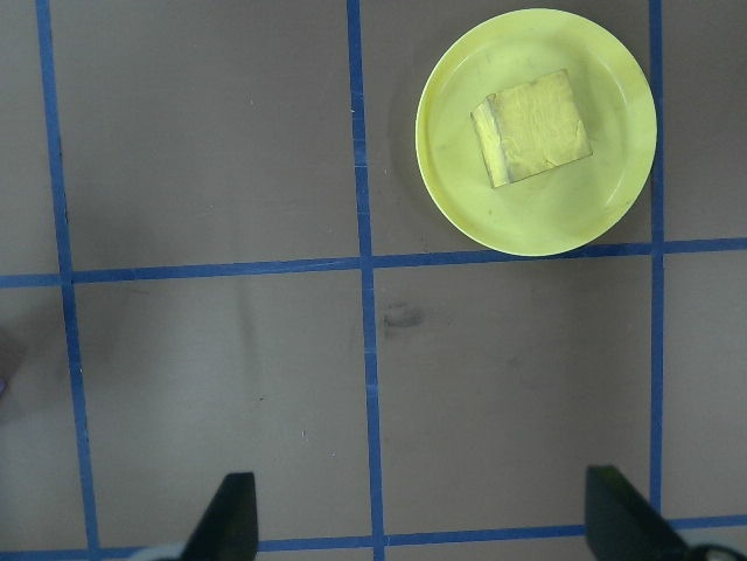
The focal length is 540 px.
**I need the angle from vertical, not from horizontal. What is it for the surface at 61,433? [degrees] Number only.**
90

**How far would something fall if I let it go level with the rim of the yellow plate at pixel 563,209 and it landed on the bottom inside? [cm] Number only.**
1.4

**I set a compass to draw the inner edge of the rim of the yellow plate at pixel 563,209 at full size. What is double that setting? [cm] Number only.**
17.5

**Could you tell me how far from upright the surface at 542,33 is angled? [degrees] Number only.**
60

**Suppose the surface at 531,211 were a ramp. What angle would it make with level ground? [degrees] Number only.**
3

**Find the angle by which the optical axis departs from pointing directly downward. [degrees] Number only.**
6

